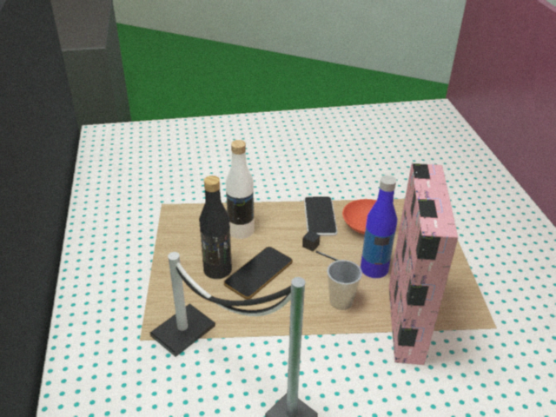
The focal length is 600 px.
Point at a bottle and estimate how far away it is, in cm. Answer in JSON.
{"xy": [240, 193], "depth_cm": 125.4}
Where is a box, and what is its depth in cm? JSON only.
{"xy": [420, 262], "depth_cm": 91.9}
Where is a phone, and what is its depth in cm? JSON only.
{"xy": [257, 273], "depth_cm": 123.6}
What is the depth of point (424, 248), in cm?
90.1
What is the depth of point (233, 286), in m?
1.206
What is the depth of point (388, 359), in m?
1.081
